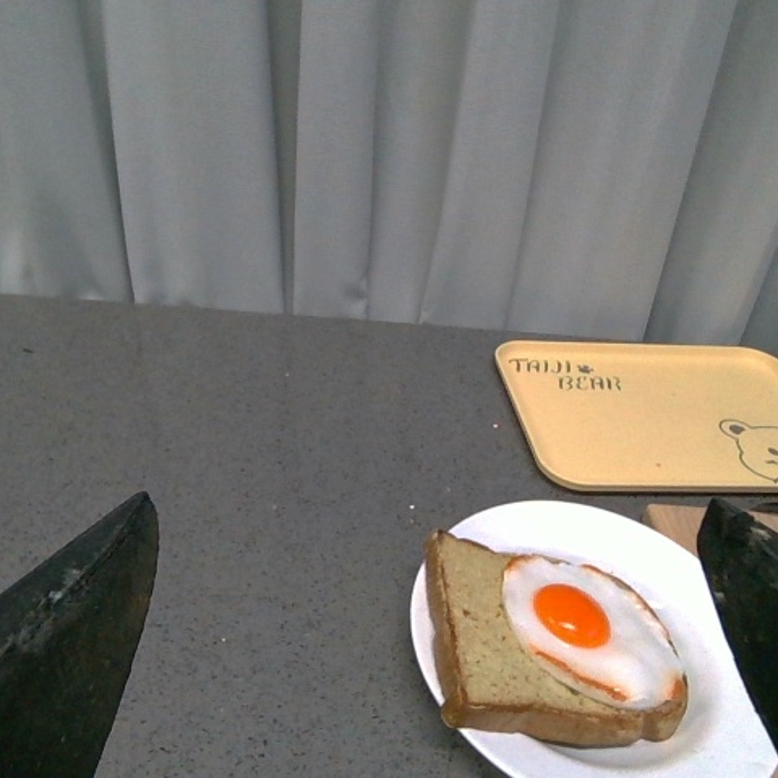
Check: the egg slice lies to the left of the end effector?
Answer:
no
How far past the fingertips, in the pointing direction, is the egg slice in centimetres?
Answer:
In the gripper's forward direction, the gap from the tips to the egg slice measures 15.3 centimetres.
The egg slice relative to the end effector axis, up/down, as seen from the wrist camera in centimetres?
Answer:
In the eye-in-hand camera, the up/down gap between the gripper's aim and the egg slice is 22.3 centimetres down.
